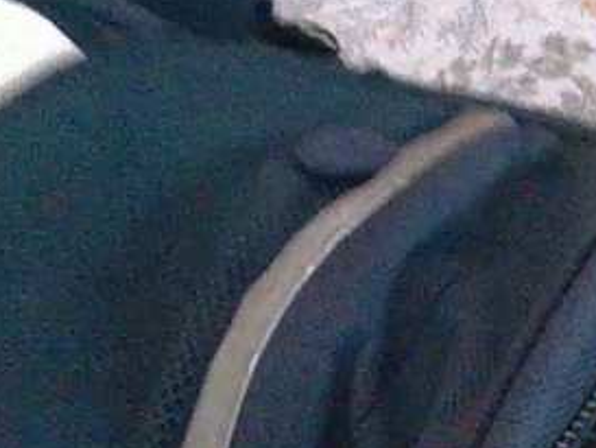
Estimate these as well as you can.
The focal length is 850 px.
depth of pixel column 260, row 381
138 millimeters
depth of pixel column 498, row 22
424 millimeters
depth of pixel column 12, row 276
174 millimeters
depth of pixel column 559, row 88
406 millimeters
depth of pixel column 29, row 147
197 millimeters
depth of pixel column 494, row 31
419 millimeters
